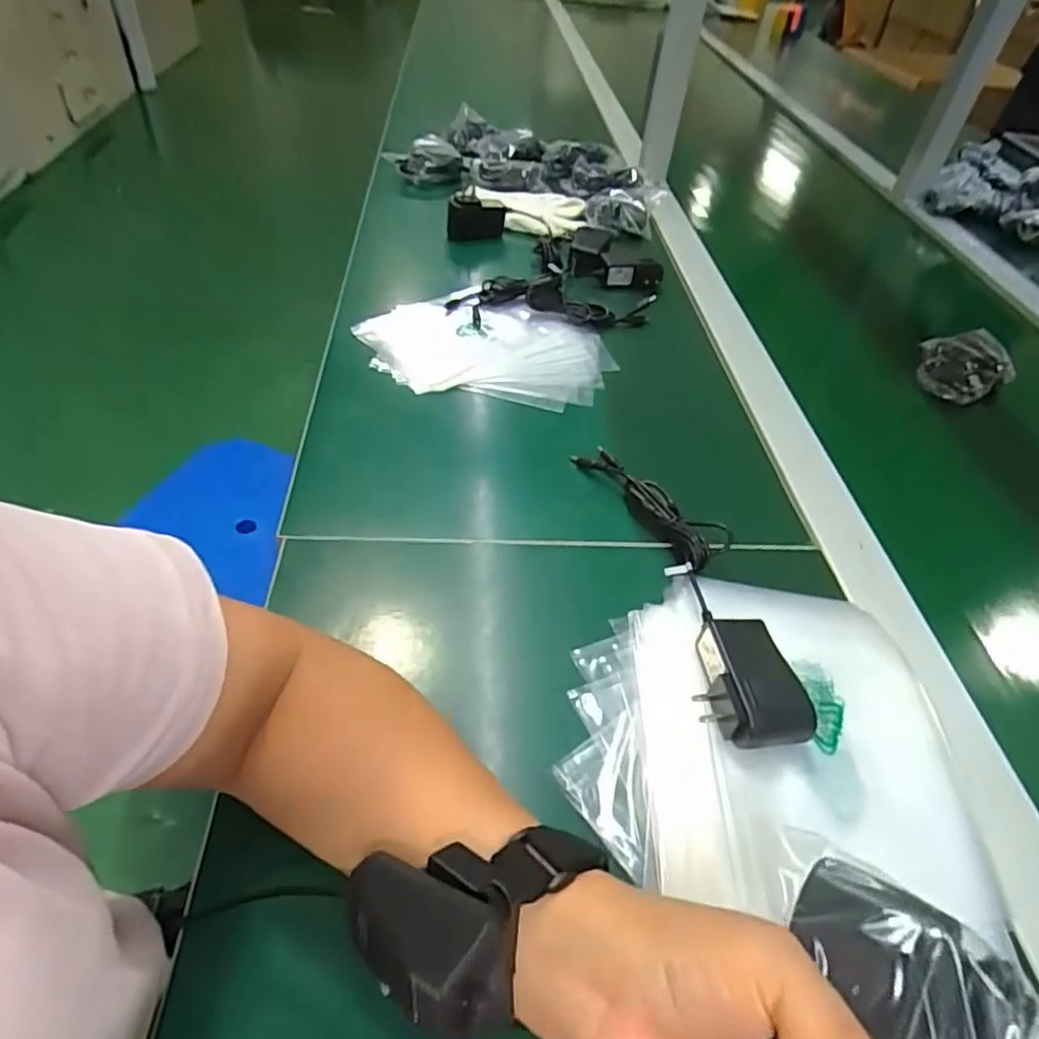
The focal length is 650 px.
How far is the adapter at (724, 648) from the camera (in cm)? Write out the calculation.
Opposite edges: (603, 449), (758, 749)
Physical size ≈ 23.0 cm
Apparent size = √((758 - 603)² + (749 - 449)²) = 338 px
Distance from the camera = focal length · physical size / apparent size = 650 · 23.0 / 338 = 44.2 cm
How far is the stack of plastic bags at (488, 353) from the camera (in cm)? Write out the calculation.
Opposite edges: (353, 335), (618, 367)
Physical size ≈ 26.6 cm
Apparent size = √((618 - 353)² + (367 - 335)²) = 267 px
Distance from the camera = focal length · physical size / apparent size = 650 · 26.6 / 267 = 64.8 cm
